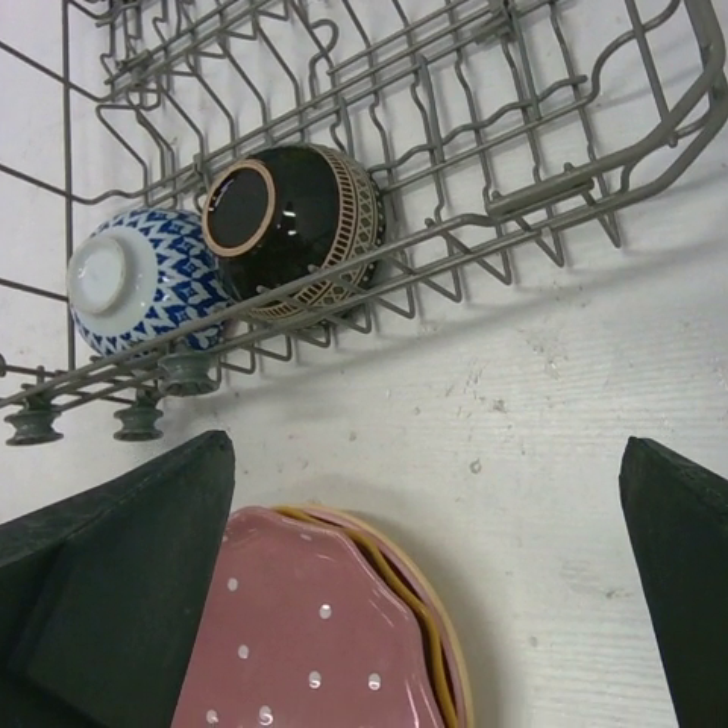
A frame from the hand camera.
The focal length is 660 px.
Based on the photo, which is closer to the gripper's fingertips: the blue-white bowl @ [141, 281] or the dark brown bowl @ [293, 228]?
The dark brown bowl
Tell me if the plates @ [316, 622] is up or down from the blue-white bowl @ [141, 281] in this photo.
Down
As seen in the picture, which way should the gripper move horizontally to close the gap between itself and the plates @ [316, 622]?
Left
